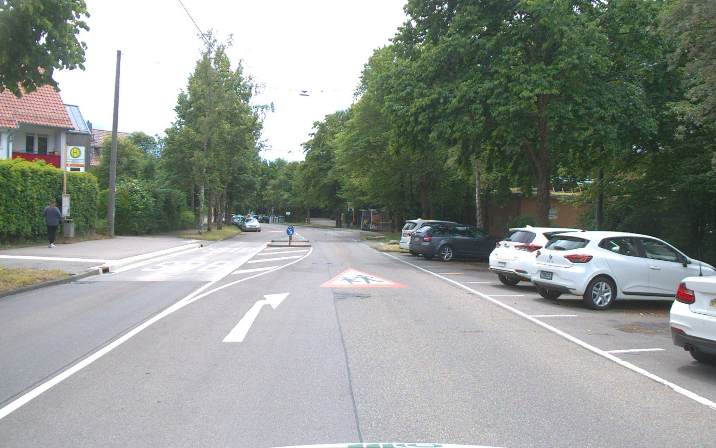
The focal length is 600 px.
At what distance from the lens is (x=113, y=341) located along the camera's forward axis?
7.44 metres

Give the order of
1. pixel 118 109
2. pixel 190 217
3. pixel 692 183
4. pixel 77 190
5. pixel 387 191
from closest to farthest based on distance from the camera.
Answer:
pixel 692 183
pixel 77 190
pixel 118 109
pixel 387 191
pixel 190 217

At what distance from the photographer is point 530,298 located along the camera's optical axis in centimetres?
1259

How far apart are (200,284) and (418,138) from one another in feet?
50.4

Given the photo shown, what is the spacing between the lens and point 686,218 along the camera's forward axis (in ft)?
85.0

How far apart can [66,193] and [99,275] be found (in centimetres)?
1156

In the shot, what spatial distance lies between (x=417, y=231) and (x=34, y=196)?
1475 cm

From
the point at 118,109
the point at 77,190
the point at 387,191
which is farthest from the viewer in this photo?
the point at 387,191

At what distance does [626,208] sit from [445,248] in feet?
42.5

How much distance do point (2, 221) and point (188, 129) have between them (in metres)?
21.9

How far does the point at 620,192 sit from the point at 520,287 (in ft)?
72.5

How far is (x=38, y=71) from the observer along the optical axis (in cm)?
1291

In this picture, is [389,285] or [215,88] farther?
[215,88]

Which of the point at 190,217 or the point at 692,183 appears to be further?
the point at 190,217

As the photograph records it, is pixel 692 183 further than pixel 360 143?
No

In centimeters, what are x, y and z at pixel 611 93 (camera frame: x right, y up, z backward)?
(862, 422, -2098)

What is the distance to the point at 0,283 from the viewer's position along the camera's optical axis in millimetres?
11813

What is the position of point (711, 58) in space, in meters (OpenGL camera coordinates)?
(6.11, 2.71, -10.58)

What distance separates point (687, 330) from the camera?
21.6ft

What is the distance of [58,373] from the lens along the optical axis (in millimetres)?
5966

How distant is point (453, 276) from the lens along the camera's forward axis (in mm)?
17128

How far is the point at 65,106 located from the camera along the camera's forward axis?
48738 mm

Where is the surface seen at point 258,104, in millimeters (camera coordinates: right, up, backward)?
(-9834, 10363, -56495)
